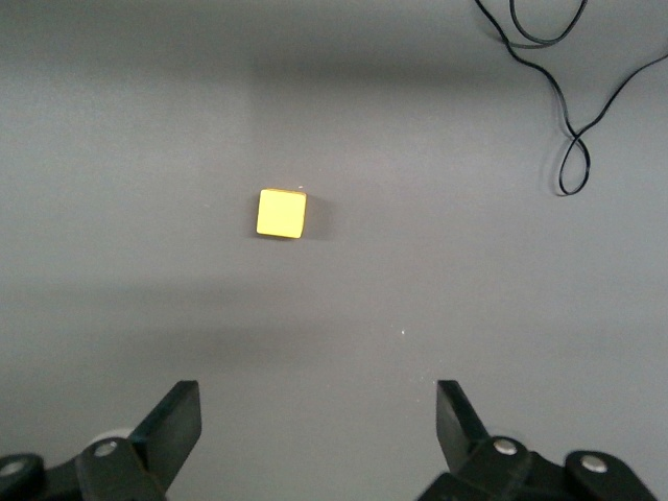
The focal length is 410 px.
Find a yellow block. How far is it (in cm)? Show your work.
Position in the image: (282, 209)
Opposite edges: (279, 236), (284, 190)
Apparent size = √((284 - 279)² + (236 - 190)²) = 46 px
Real size ≈ 5.2 cm
Distance from the camera = focal length × real size / apparent size = 410 × 5.2 / 46 = 46.3 cm
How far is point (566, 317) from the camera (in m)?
0.549
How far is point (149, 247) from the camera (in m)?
0.511
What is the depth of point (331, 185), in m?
0.508
